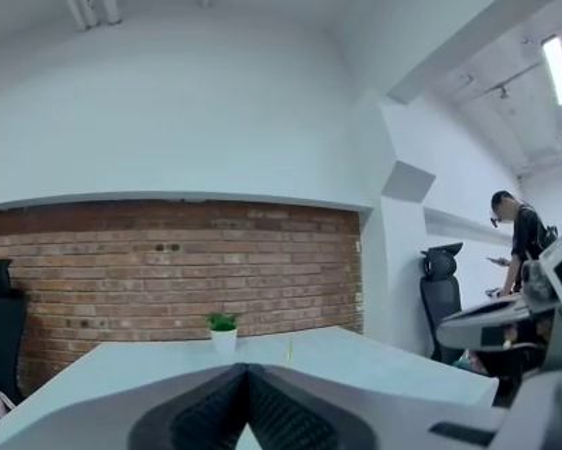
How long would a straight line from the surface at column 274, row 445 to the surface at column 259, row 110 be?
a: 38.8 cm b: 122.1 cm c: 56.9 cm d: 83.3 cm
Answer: b
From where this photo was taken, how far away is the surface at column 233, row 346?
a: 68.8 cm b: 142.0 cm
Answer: a
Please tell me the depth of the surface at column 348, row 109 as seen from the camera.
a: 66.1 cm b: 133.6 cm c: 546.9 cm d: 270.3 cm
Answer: b
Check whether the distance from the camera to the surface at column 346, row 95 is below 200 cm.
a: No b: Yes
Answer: b
